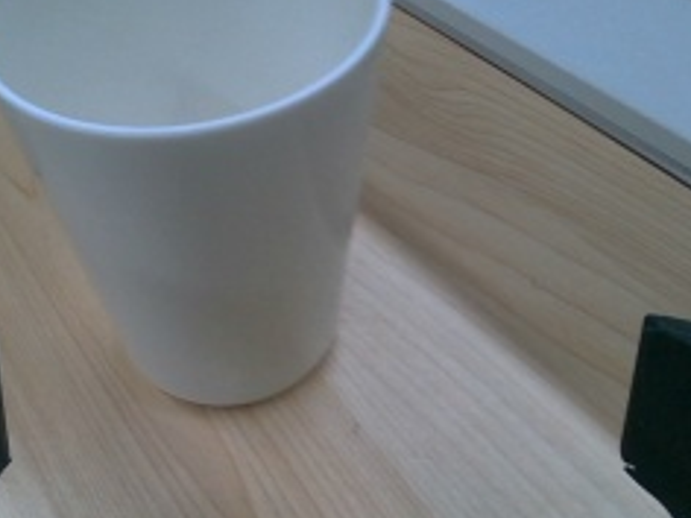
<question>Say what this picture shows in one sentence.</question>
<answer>A close view of a white cup on a light wood surface, with dark gripper tips at the sides of the frame.</answer>
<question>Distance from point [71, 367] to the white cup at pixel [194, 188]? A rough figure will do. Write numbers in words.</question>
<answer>One hundred one millimetres.</answer>
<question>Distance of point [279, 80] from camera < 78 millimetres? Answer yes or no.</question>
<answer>No.</answer>
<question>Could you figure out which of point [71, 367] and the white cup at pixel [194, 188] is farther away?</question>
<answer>Point [71, 367].</answer>
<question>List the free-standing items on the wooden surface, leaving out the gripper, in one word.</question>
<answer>Cup</answer>
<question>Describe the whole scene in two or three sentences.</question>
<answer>A plain white cup with no visible handle stands upright on a light wooden surface with visible grain. A flat, pale grey-blue surface with a straight edge fills the top right corner. Dark gripper fingertips show at the left and right edges of the view.</answer>
